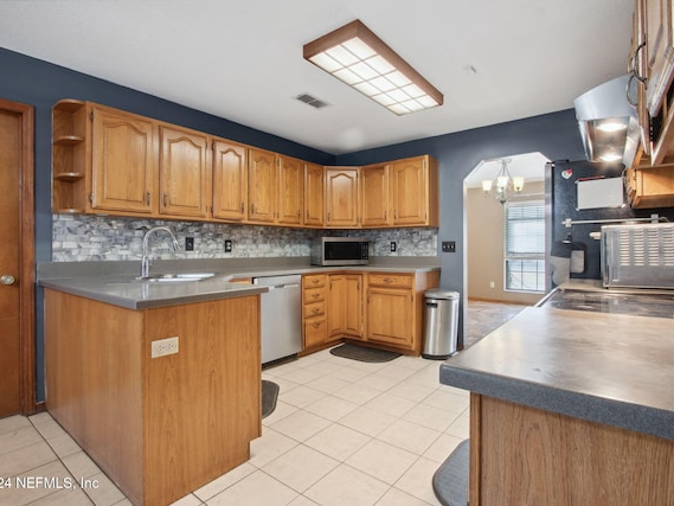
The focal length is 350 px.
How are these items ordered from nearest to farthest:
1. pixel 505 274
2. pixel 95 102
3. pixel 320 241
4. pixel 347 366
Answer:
pixel 95 102, pixel 347 366, pixel 320 241, pixel 505 274

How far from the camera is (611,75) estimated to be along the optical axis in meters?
2.51

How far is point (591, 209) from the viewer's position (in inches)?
100

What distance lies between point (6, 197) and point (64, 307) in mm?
943

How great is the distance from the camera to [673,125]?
0.82 meters

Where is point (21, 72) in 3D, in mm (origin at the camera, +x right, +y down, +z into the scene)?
(-2127, -1217, 2429)

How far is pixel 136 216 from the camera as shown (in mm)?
2724

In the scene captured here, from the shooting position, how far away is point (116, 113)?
258cm

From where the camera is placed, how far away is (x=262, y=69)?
2558 mm

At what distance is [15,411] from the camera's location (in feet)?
8.01

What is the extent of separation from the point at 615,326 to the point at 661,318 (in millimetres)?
302

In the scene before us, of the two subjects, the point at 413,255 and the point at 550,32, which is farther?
the point at 413,255

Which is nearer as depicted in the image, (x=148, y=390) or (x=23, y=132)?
(x=148, y=390)

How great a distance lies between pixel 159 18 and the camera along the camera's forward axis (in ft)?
6.63

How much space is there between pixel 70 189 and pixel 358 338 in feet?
9.68

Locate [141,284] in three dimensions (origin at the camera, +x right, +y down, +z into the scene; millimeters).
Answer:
(-1157, 190, 2111)

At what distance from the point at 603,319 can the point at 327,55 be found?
80.6 inches

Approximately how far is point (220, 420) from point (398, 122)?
123 inches

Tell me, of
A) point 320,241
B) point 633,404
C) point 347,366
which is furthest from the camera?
point 320,241

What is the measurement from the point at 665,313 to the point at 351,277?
2.90 meters

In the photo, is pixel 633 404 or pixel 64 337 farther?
pixel 64 337

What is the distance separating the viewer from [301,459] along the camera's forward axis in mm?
1873

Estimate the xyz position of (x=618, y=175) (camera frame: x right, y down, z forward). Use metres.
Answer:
(2.06, -0.56, 2.49)
